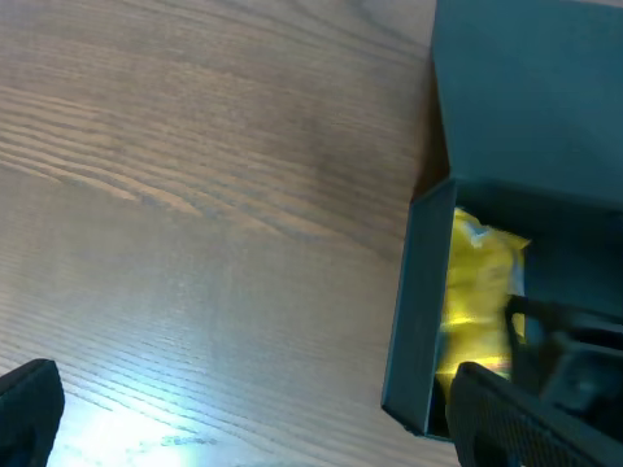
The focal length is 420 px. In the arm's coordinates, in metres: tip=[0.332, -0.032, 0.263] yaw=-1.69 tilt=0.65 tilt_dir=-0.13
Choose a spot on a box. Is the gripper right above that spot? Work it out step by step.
Box: at (543, 161)
Where the gripper would land: (244, 334)
Offset right in the image ≈ 0.228 m
Offset up in the image ≈ 0.135 m
Image right, in the arm's axes = (cos(yaw), sin(yaw)) = (cos(-1.69), sin(-1.69)) = (-0.119, -0.993)
Image up, in the arm's axes = (-sin(yaw), cos(yaw)) = (0.993, -0.119)
Move = offset right * image right + offset up * image up = 0.228 * (-0.119, -0.993) + 0.135 * (0.993, -0.119) = (0.107, -0.242) m
New position = tip + move = (0.332, -0.032) + (0.107, -0.242) = (0.439, -0.274) m
Distance to move = sqrt(0.107^2 + (-0.242)^2) = 0.265 m
Lined up (within 0.02 m)? 0.265 >= 0.02, so no
